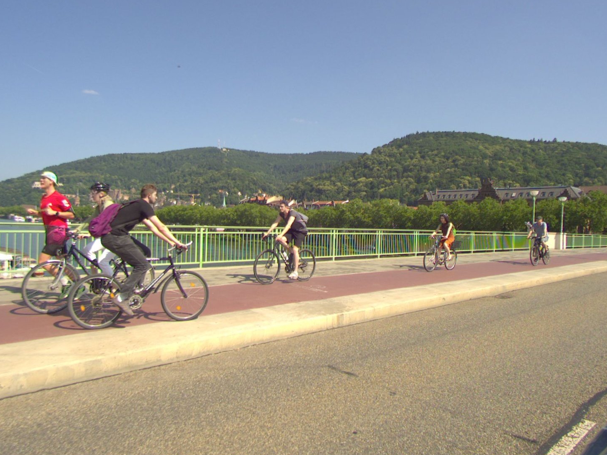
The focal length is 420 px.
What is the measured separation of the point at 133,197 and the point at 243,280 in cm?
419

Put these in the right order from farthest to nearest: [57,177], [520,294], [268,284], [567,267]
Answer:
1. [567,267]
2. [520,294]
3. [268,284]
4. [57,177]

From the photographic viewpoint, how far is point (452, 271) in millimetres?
12264

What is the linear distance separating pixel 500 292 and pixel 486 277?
1.14m

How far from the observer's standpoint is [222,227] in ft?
35.9

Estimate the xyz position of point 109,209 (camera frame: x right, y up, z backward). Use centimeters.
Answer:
(-230, 20, -482)

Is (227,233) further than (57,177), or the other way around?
(227,233)

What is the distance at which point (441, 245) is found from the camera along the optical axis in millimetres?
12677

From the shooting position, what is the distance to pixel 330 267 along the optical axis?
11815 millimetres

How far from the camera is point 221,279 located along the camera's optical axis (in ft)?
28.5

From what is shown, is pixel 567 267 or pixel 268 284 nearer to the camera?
pixel 268 284

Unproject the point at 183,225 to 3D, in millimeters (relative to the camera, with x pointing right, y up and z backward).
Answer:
(-2954, 54, -10126)

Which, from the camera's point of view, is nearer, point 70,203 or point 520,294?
point 70,203

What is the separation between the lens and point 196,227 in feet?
33.9

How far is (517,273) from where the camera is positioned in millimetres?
12530

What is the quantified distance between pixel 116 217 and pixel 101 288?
0.85 metres

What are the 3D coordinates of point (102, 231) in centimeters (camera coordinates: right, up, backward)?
(-230, -5, -465)

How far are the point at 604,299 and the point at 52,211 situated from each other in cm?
1109

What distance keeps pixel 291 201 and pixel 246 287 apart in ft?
6.58

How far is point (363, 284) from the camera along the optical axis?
8989 millimetres

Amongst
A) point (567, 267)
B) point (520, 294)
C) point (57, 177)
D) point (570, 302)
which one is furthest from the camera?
point (567, 267)

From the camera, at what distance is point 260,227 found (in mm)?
11760

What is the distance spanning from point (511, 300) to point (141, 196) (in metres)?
7.83
